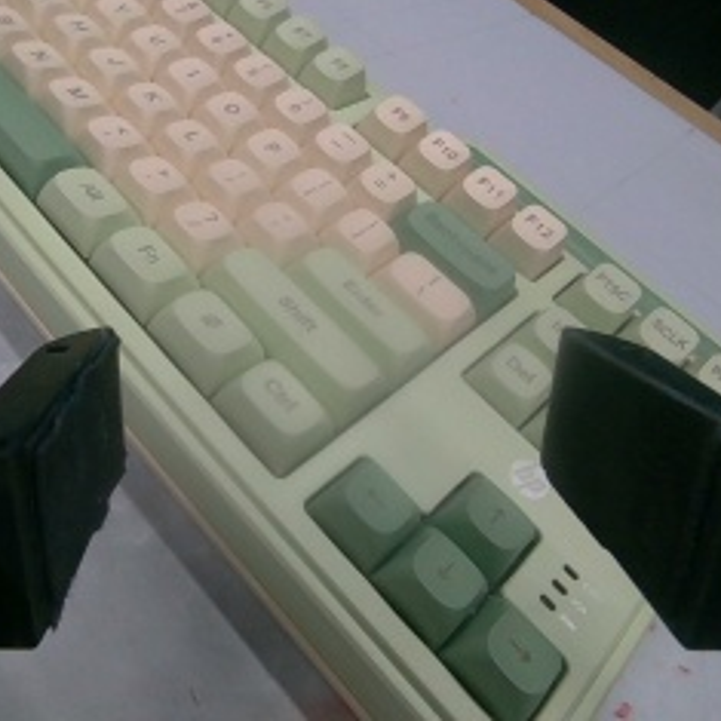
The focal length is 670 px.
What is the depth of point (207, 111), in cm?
19.5
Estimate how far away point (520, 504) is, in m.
0.149
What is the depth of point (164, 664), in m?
0.131
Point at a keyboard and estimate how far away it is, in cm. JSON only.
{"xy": [222, 204], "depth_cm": 17.7}
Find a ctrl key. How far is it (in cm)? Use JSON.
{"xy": [274, 415], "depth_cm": 14.0}
